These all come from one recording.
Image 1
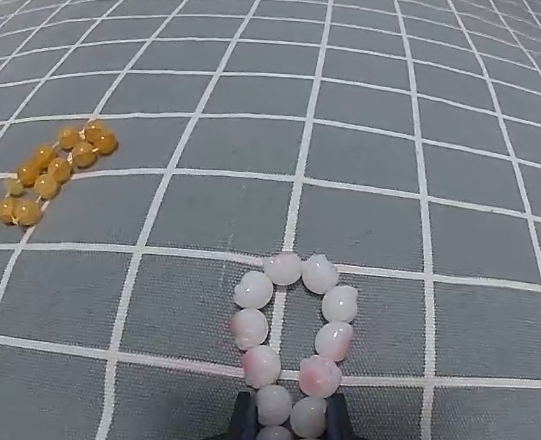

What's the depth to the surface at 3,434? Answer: 101mm
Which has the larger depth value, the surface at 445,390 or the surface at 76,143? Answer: the surface at 76,143
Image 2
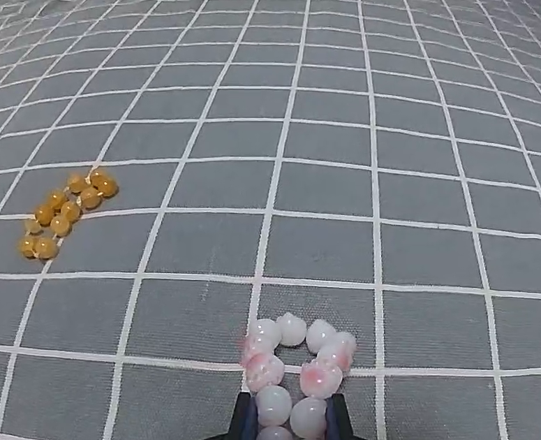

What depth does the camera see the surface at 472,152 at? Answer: 231mm
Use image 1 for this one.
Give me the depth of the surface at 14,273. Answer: 134mm
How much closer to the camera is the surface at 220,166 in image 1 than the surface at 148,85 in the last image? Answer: 109mm
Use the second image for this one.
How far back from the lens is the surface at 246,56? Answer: 301mm
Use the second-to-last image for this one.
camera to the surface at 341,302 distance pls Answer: 126mm
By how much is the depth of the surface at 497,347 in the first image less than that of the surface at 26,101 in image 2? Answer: 151mm
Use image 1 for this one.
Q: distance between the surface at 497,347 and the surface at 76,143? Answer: 180mm
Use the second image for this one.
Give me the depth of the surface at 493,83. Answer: 293mm
